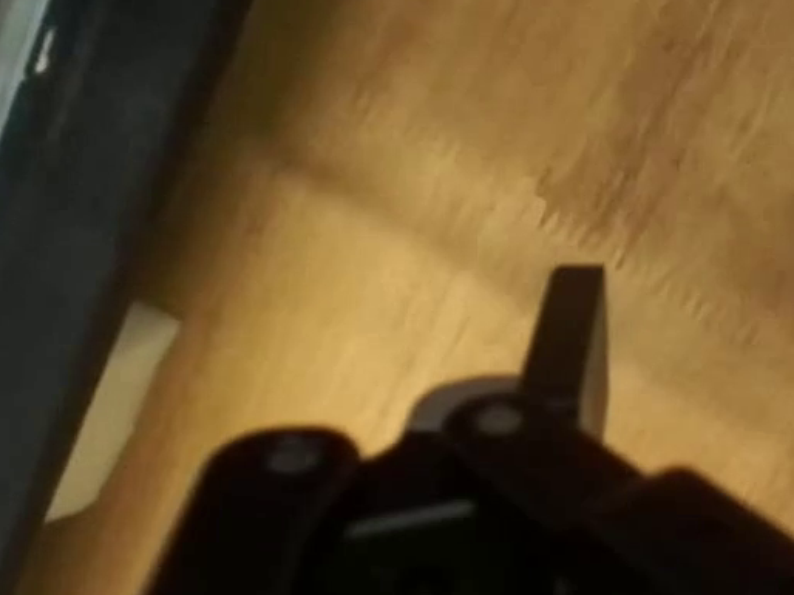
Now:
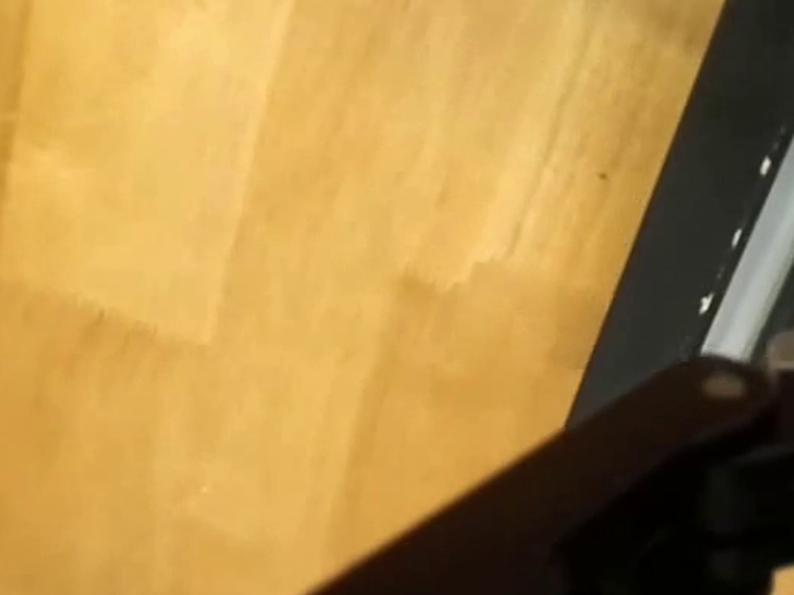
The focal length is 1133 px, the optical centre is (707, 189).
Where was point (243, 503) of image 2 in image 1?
out of view
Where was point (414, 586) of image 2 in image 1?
on the gripper
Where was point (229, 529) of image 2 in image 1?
out of view
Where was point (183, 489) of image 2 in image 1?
out of view
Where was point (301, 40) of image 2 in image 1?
out of view
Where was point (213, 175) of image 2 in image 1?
out of view
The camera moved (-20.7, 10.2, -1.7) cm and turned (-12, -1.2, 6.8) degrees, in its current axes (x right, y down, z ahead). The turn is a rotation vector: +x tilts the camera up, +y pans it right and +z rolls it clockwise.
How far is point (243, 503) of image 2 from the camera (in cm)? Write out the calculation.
Same point in image 1: out of view, so can't triangulate
Depth ≈ 42.6 cm
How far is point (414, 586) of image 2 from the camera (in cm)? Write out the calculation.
Same point in image 1: it moves with the camera, so can't triangulate
Depth ≈ 9.0 cm
